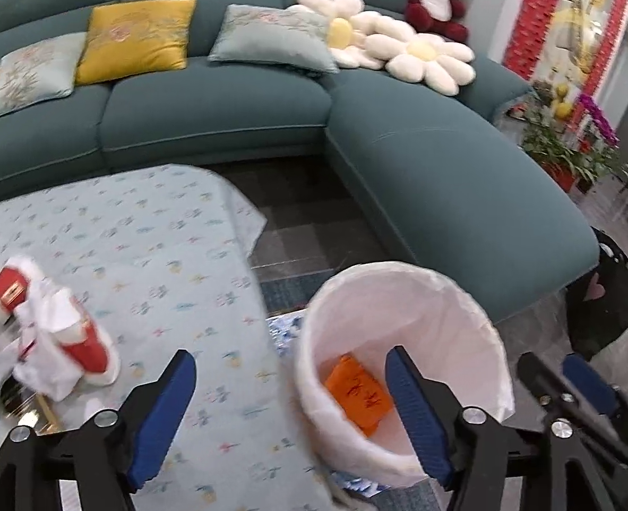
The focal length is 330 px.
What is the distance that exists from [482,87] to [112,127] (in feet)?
4.661

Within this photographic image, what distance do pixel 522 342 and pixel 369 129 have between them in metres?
0.865

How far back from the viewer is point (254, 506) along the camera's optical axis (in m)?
0.213

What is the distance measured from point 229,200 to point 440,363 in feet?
1.299

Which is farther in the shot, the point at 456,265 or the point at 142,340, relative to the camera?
the point at 456,265

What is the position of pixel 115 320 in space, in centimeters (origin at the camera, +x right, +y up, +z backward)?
(-21.2, -6.9, -29.9)

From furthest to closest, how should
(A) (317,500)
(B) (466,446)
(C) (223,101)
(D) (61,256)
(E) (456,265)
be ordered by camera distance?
(C) (223,101)
(E) (456,265)
(D) (61,256)
(A) (317,500)
(B) (466,446)

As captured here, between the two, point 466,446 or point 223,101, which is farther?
point 223,101

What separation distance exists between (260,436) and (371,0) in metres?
1.790

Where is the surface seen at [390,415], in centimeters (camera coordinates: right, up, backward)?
(12.8, -25.6, -47.6)

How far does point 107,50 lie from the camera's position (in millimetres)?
779

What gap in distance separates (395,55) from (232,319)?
1.332 meters

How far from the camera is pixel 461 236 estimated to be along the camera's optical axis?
1.975ft

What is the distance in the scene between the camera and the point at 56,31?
752 millimetres

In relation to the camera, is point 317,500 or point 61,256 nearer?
point 317,500

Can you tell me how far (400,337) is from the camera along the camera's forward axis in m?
0.460

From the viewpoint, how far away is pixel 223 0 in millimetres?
1022

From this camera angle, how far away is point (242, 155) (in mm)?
992

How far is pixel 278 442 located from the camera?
0.841ft

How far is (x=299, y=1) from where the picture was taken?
1.113m

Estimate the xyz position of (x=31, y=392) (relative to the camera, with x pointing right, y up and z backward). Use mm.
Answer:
(-275, -135, -209)

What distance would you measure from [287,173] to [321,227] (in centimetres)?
30.6

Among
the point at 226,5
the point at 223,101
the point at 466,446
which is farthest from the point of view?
the point at 226,5
